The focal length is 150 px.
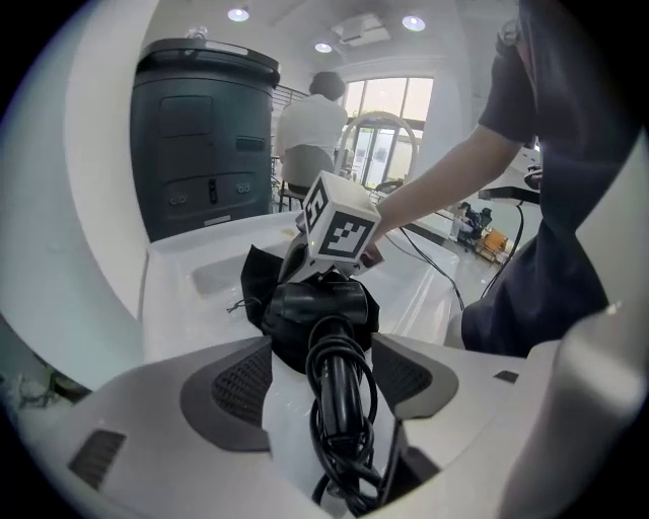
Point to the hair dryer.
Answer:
(314, 303)

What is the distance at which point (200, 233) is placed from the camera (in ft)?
0.941

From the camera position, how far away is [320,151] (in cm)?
81.7

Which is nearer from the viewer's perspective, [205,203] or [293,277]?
[293,277]

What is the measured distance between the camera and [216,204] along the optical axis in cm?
45.9

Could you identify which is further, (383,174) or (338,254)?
(383,174)

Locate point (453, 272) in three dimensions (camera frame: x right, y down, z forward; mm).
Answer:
(358, 30, 345)

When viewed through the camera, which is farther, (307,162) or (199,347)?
(307,162)

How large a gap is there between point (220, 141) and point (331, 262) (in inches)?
21.27

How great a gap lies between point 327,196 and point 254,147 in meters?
0.541

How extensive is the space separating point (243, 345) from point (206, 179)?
56.4 centimetres

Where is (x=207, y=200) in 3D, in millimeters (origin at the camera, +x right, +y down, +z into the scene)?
(-393, -208, 428)

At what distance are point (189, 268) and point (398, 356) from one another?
0.329 m

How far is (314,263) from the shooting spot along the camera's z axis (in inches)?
8.16

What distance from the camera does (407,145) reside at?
3.948m

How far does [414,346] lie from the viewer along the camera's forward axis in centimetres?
6.8

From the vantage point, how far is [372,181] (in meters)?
5.162

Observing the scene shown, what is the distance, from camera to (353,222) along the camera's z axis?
0.153 m
